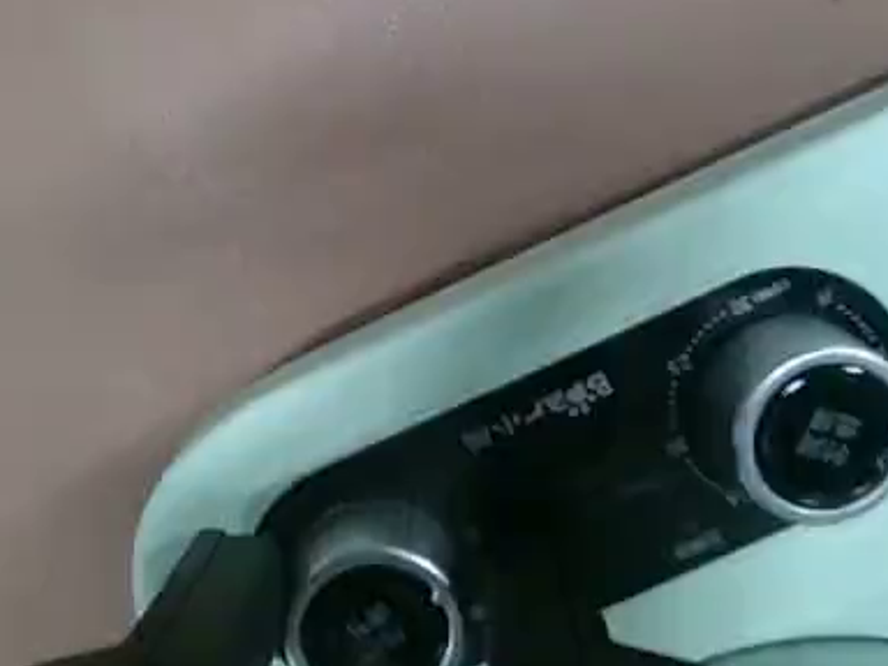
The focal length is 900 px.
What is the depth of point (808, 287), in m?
0.15
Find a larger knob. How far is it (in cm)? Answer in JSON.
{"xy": [822, 419], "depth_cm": 14.2}
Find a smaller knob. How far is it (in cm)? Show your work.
Location: (373, 611)
Opposite edges: (292, 604), (459, 604)
Size in pixels = 459 - 292 = 167 px
Actual size ≈ 2.7 cm
Depth = focal length × actual size / size in pixels = 900 × 2.7 / 167 = 14.6 cm
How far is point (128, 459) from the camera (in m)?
0.22
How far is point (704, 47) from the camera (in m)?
0.21
